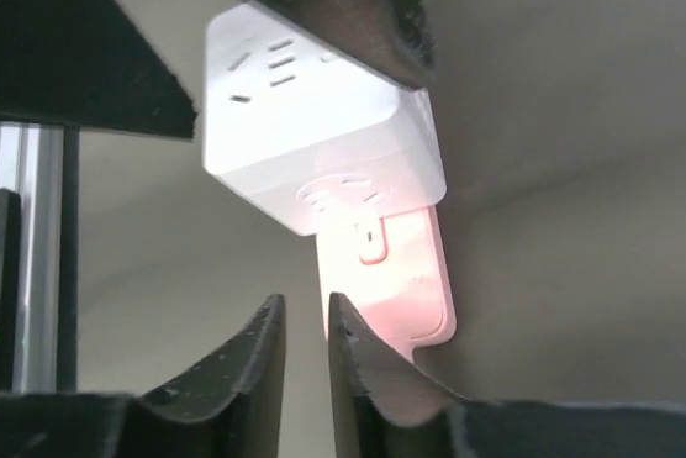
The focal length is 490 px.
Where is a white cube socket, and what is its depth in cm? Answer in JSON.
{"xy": [328, 147], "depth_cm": 12.8}
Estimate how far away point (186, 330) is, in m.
0.231
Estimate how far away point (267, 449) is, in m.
0.085
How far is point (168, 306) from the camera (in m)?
0.240
